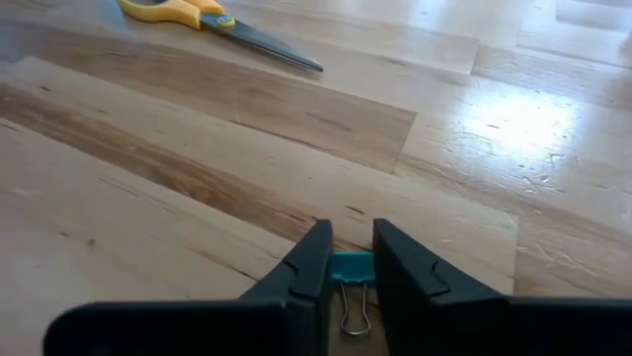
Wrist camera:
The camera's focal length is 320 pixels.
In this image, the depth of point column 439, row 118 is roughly 15.2 centimeters.
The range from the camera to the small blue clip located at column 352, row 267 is 10.3 centimeters.
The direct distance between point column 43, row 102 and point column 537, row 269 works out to 23.4 centimeters.
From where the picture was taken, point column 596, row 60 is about 18.2 centimeters away.
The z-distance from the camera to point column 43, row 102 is 16.6 centimeters.
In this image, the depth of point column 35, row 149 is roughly 14.3 centimeters.
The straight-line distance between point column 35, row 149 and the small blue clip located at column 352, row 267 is 15.1 centimeters.
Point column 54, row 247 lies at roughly 11.2 centimeters from the camera.
